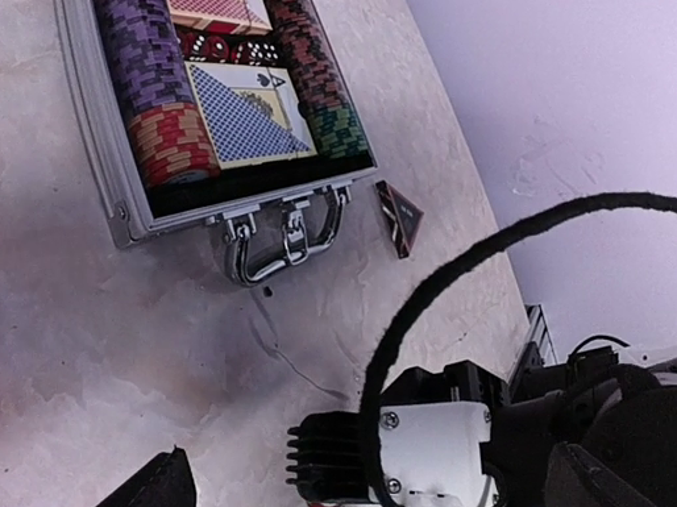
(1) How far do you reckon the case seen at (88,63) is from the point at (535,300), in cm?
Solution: Looks like 73.1 cm.
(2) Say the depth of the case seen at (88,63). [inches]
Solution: Approximately 6.9 in.
